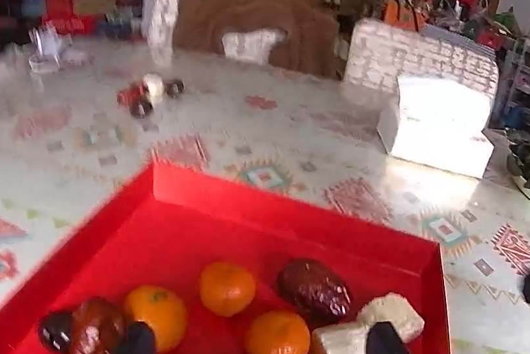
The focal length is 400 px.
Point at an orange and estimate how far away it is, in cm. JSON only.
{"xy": [152, 306], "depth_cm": 19.8}
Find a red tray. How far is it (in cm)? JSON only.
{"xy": [174, 220], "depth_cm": 30.5}
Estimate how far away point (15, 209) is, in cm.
28.8
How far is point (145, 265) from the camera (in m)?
0.262
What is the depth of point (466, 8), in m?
2.563
